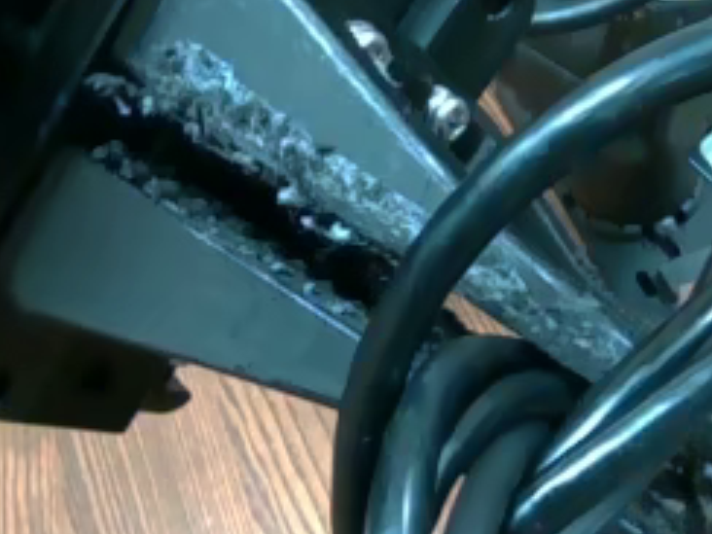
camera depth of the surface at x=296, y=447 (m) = 0.47
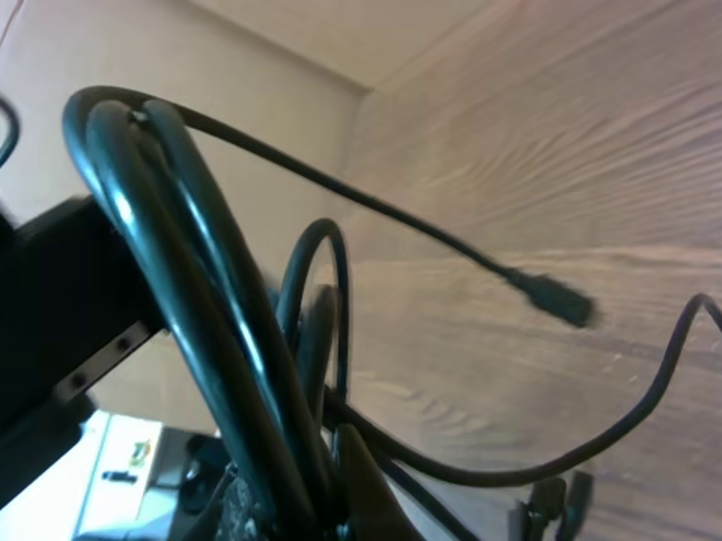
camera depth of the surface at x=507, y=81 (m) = 0.59
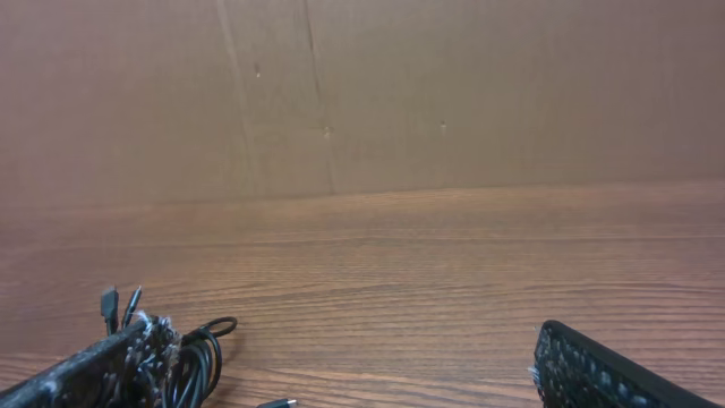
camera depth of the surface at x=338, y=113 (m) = 0.60
